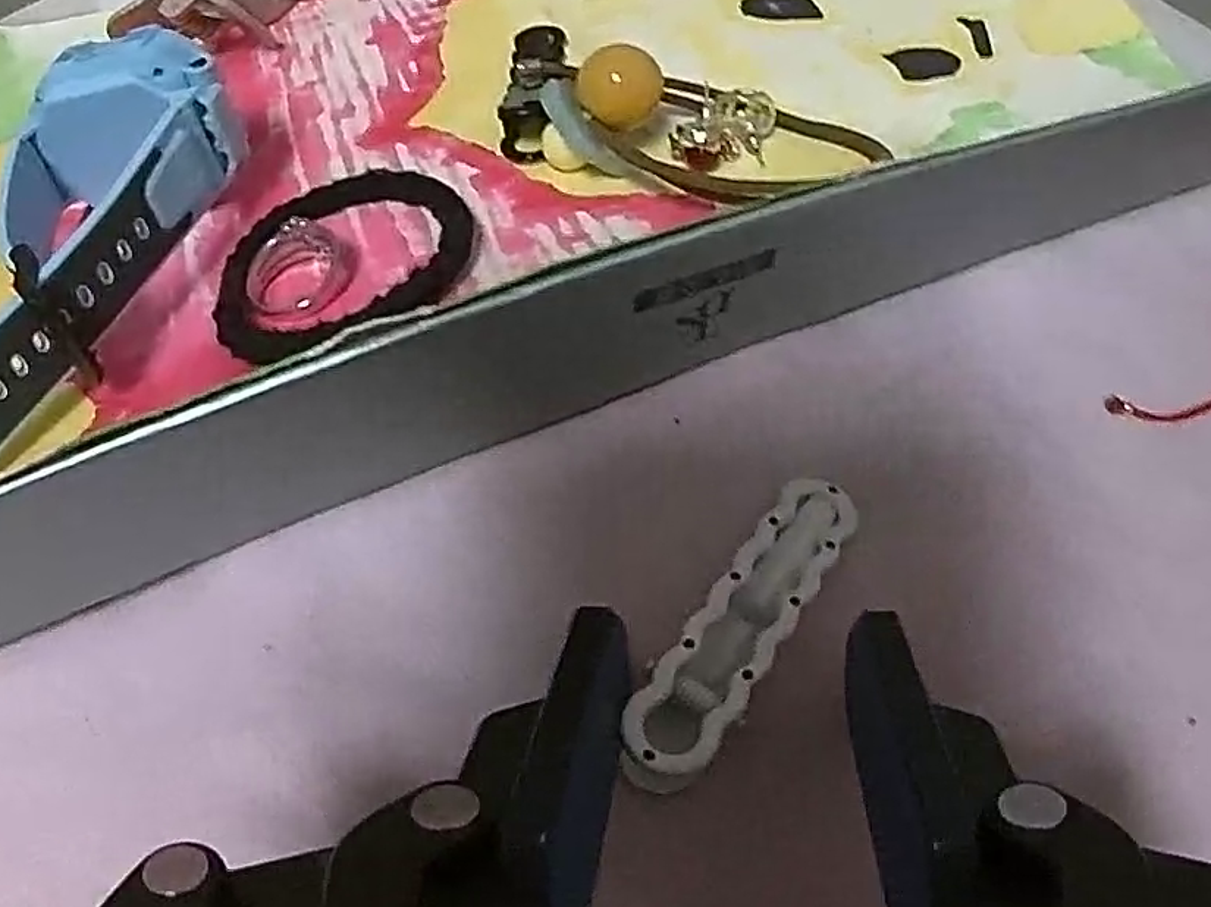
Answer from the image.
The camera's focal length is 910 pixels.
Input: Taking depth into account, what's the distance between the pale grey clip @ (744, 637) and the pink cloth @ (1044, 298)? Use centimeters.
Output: Around 10 centimeters.
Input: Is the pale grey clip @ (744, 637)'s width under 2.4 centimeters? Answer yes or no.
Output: Yes.
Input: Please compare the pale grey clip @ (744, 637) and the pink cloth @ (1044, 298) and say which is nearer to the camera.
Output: The pale grey clip is nearer the lens.
